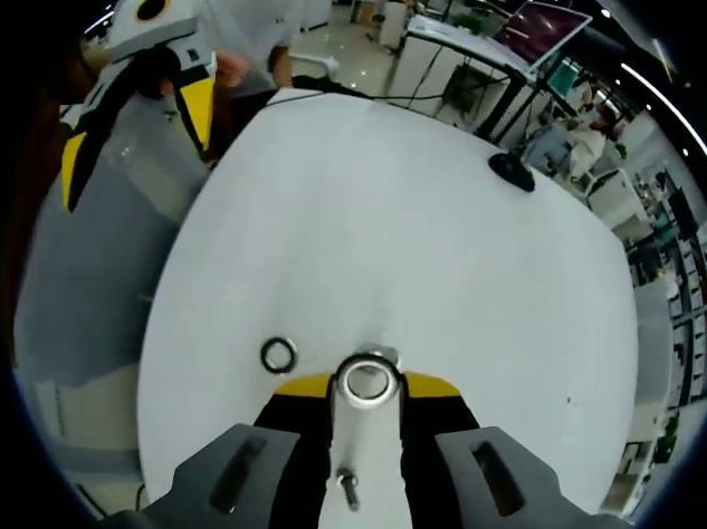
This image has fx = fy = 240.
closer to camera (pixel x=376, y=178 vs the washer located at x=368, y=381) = the washer located at x=368, y=381
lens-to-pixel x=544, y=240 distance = 31 cm
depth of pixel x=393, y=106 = 36 cm
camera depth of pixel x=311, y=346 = 20 cm
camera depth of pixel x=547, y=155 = 121 cm
